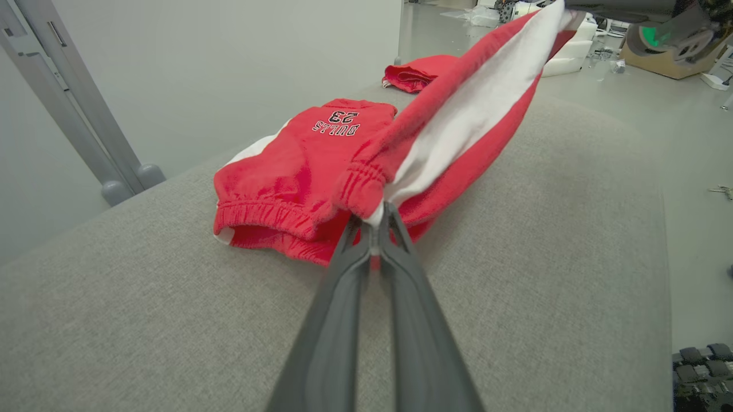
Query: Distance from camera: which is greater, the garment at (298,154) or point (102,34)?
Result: point (102,34)
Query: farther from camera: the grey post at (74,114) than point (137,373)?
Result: yes
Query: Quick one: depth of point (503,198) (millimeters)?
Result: about 280 mm
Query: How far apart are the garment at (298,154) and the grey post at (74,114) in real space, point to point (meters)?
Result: about 0.450 m
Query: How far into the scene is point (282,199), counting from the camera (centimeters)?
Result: about 20.0 cm
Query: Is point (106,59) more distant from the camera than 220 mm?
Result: yes
